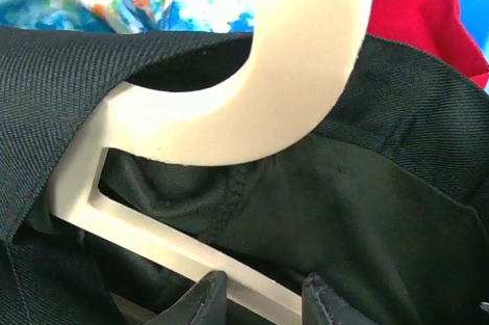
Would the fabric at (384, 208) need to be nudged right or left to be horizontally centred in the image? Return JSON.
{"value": "left"}
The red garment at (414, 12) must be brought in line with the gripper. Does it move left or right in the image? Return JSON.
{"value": "left"}
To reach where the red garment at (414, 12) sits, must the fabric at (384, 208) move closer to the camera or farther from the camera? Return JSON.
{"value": "farther"}
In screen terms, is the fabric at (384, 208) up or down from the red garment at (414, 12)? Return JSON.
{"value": "down"}
